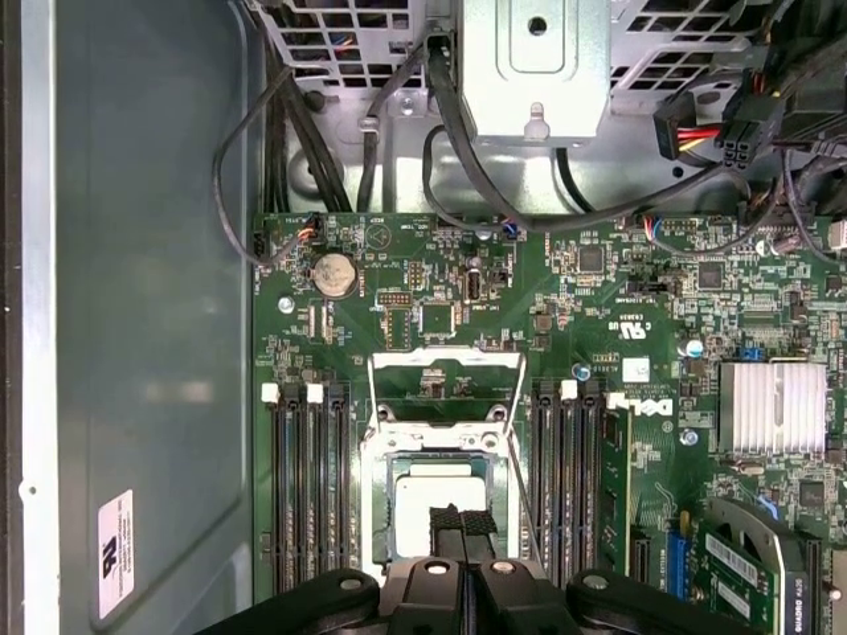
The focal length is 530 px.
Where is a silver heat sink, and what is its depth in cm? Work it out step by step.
Position in the image: (774, 404)
Opposite edges: (772, 363), (772, 454)
Span in the image = 454 - 363 = 91 px
True span ≈ 4.3 cm
Distance = focal length · true span / span in the image = 530 · 4.3 / 91 = 25.0 cm
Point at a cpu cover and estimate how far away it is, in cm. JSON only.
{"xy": [444, 353], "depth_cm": 24.8}
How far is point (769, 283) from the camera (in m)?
0.25
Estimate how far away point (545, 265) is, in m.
0.25
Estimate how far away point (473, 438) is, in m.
0.25
